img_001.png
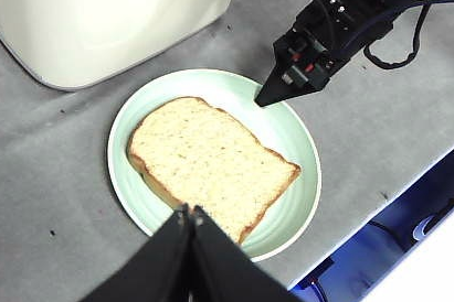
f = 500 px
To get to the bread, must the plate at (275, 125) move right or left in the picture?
left

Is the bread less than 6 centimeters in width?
no

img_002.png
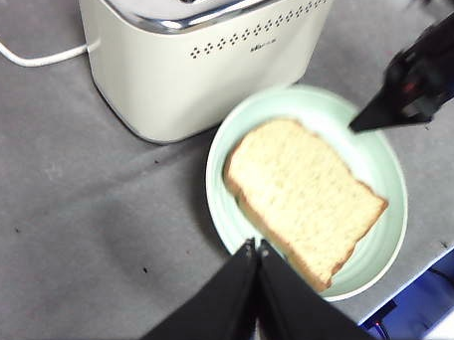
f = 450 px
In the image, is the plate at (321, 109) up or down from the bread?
up

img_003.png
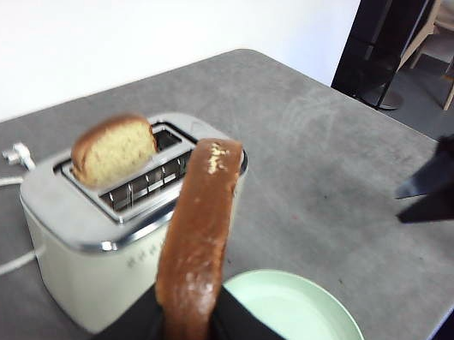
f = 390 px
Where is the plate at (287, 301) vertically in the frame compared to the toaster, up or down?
down

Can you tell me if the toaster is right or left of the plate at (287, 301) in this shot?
left

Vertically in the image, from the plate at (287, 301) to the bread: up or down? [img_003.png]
up

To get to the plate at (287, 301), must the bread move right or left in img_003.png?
right

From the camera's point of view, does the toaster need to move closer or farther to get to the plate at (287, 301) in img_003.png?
farther

